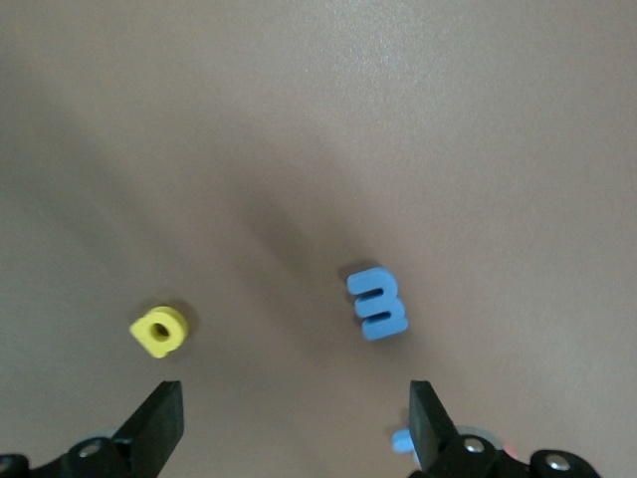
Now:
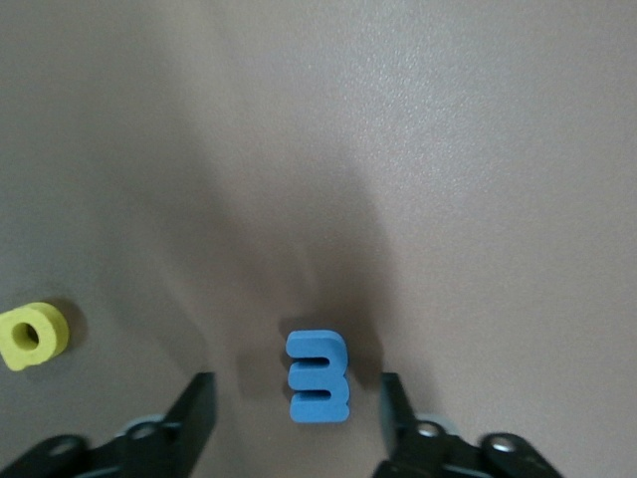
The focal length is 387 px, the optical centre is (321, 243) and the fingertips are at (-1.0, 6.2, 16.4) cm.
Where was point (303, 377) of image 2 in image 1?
[367, 307]
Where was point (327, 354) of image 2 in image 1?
[380, 285]
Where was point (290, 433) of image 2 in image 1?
[367, 349]
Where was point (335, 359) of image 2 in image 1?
[388, 287]
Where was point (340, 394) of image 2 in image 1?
[398, 311]
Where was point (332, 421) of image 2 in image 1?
[397, 332]
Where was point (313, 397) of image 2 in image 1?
[378, 319]
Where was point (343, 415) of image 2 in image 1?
[404, 325]
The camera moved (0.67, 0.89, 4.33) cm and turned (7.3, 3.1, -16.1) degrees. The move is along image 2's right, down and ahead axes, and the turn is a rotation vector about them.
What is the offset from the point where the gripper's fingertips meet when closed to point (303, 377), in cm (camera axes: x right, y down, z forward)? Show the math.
In image 1: (367, 307)
Lens distortion: small
With the camera's turn undone = (367, 307) rotated by (-7.3, -3.1, 16.1) degrees = (320, 366)
Shift in x = 320 - 303 = 17 px
Pixels from centre = 320 - 321 = -1 px
Depth = (focal length · move right - pixels from centre · move ahead) / shift = (387 · 0.67 - (-1) · 4.33) / 17 = (259.29 - (-4.33)) / 17 = 263.62 / 17 = 15.5 cm
Right of the camera = (x - centre x) · depth / focal length = (303 - 321) · 15.5 / 387 = -0.7 cm
Down from the camera = (y - centre y) · depth / focal length = (377 - 243) · 15.5 / 387 = 5.4 cm
From the fingertips = (right, down, depth) - fingertips = (-0.7, 5.4, 15.5) - (-1.0, 6.2, 16.4) = (0.3, -0.8, -0.9) cm
Would closing now pinch that exact spot? yes
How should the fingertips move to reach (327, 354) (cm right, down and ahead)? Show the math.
In image 1: (380, 285)
Lens distortion: small
With the camera's turn undone = (380, 285) rotated by (-7.3, -3.1, 16.1) degrees = (339, 347)
Shift in x = 339 - 327 = 12 px
Pixels from centre = 339 - 321 = 18 px
Depth = (focal length · move right - pixels from centre · move ahead) / shift = (387 · 0.67 - 18 · 4.33) / 12 = (259.29 - 77.94) / 12 = 181.35 / 12 = 15.1 cm
Right of the camera = (x - centre x) · depth / focal length = (327 - 321) · 15.1 / 387 = 0.2 cm
Down from the camera = (y - centre y) · depth / focal length = (354 - 243) · 15.1 / 387 = 4.3 cm
From the fingertips = (right, down, depth) - fingertips = (0.2, 4.3, 15.1) - (-1.0, 6.2, 16.4) = (1.2, -1.9, -1.3) cm
Would closing now pinch that exact spot? no
